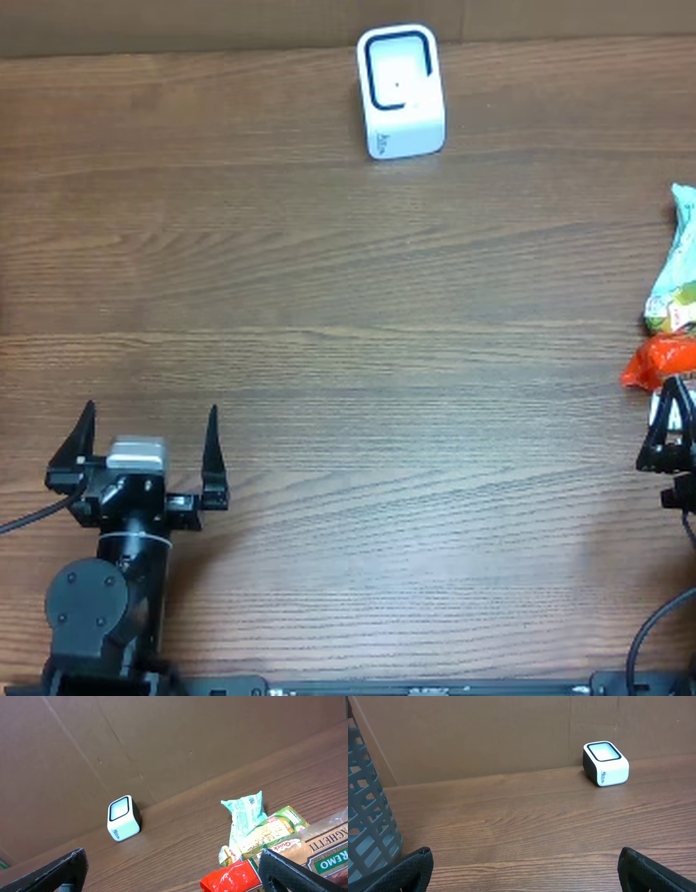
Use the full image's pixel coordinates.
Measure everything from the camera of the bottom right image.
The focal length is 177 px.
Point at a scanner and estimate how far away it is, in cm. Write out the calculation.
Location: (606, 763)
Endpoints: (582, 764), (628, 764)
Apparent span = 628 - 582 = 46 px
Real span ~ 12.3 cm
Depth = focal length * real span / apparent span = 177 * 12.3 / 46 = 47.3 cm
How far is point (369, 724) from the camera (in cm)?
56.2
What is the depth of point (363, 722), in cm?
56.0
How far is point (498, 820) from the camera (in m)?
0.40
